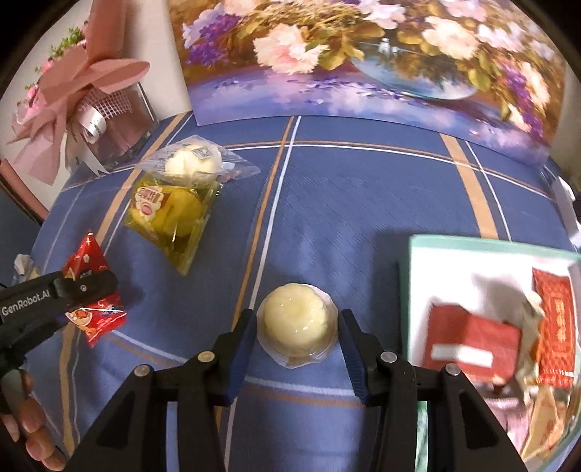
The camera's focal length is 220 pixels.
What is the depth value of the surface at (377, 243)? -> 159 mm.
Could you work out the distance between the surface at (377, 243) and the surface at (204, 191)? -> 142 mm.
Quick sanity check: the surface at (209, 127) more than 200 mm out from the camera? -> Yes.
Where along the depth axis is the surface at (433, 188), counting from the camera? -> 177 mm.
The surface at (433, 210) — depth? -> 166 mm.
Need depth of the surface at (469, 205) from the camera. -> 164 mm.
